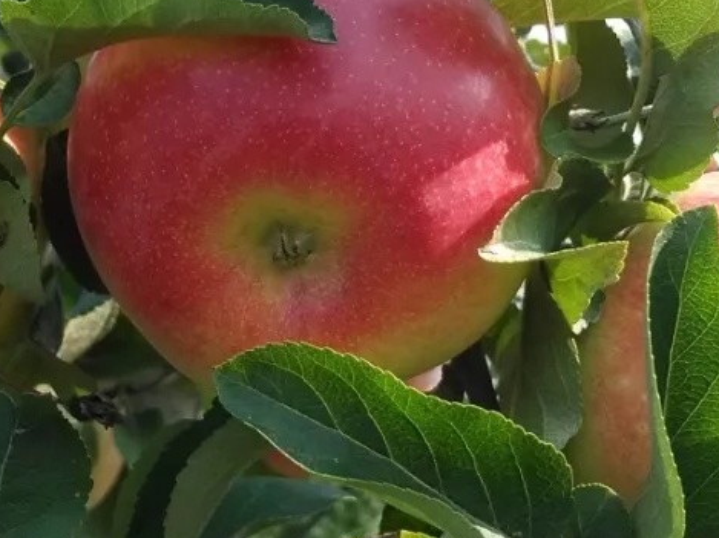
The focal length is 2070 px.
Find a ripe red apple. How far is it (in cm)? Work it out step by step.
Location: (315, 166)
Endpoints: (92, 258), (532, 72)
Apparent size = √((532 − 92)² + (258 − 72)²) = 478 px
True size ≈ 8.3 cm
Distance from the camera = focal length × true size ÷ apparent size = 2070 × 8.3 ÷ 478 = 35.9 cm
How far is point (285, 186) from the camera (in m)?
0.356
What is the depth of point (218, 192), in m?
0.358
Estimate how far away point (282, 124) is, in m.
0.352
